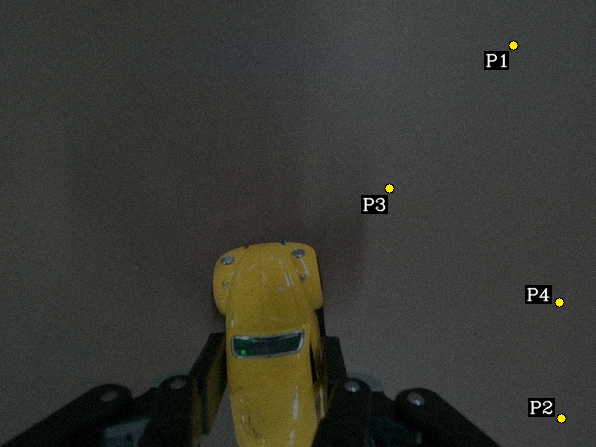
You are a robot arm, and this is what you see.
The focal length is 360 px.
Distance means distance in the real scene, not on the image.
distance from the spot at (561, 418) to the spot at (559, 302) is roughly 6 cm
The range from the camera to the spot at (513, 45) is 17 cm.
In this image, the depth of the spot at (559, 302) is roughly 18 cm.
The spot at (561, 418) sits 18 cm from the camera.
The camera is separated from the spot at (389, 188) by 17 cm.
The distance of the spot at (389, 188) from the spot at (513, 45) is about 9 cm.
